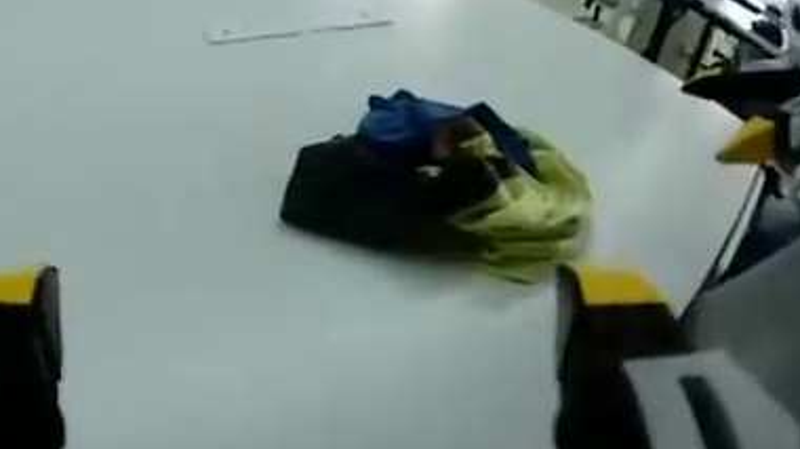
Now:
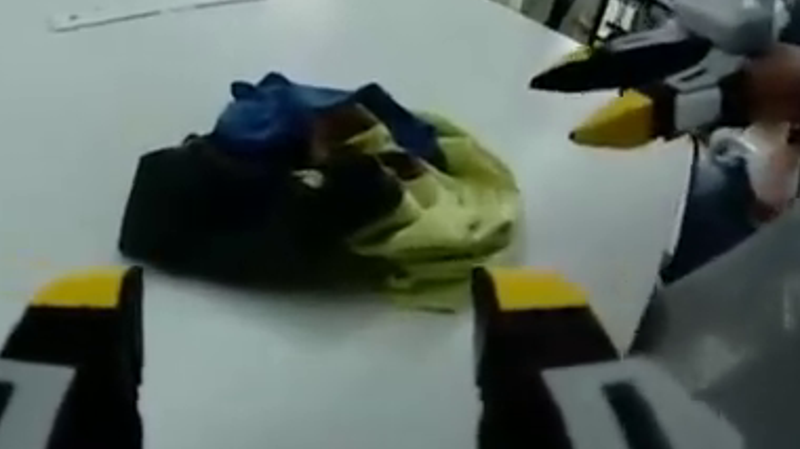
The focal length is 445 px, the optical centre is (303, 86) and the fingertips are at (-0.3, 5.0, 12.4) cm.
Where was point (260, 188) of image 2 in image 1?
[392, 177]
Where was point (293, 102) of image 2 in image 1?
[420, 113]
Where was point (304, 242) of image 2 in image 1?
[420, 218]
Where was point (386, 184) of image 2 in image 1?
[487, 178]
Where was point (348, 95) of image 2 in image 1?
[462, 111]
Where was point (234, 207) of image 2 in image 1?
[373, 189]
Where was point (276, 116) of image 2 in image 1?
[406, 124]
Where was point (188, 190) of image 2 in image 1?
[338, 175]
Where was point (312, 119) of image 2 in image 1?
[436, 127]
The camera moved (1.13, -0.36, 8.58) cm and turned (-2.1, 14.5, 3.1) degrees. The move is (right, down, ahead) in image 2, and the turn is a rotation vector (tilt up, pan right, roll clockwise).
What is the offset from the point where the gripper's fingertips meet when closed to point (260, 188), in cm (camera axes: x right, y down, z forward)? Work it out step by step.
Match in image 1: (392, 177)
Lens distortion: small
Without the rotation = (392, 177) rotated by (2.1, -14.5, -3.1) degrees = (282, 157)
Disparity in y = 157 - 188 = -31 px
Pixels from centre = 157 - 86 = 71 px
Depth = (focal length * move down - pixels from centre * move ahead) / disparity = (445 * (-0.36) - 71 * 8.58) / (-31) = (-160.2 - 609.18) / (-31) = -769.38 / (-31) = 24.8 cm
Right of the camera = (x - centre x) * depth / focal length = (260 - 303) * 24.8 / 445 = -2.4 cm
Down from the camera = (y - centre y) * depth / focal length = (188 - 86) * 24.8 / 445 = 5.7 cm
From the fingertips = (right, down, depth) - fingertips = (-2.4, 5.7, 24.8) - (-0.3, 5.0, 12.4) = (-2.1, 0.7, 12.4) cm
Between the fingers? no
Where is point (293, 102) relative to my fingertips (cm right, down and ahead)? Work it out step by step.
Match in image 1: (420, 113)
Lens distortion: too large to triangulate
Depth by eye ≈ 30.3 cm
Right of the camera = (x - centre x) * depth / focal length = (293 - 303) * 30.3 / 445 = -0.7 cm
Down from the camera = (y - centre y) * depth / focal length = (102 - 86) * 30.3 / 445 = 1.1 cm
From the fingertips = (right, down, depth) - fingertips = (-0.7, 1.1, 30.3) - (-0.3, 5.0, 12.4) = (-0.4, -3.9, 17.9) cm
Between the fingers? no
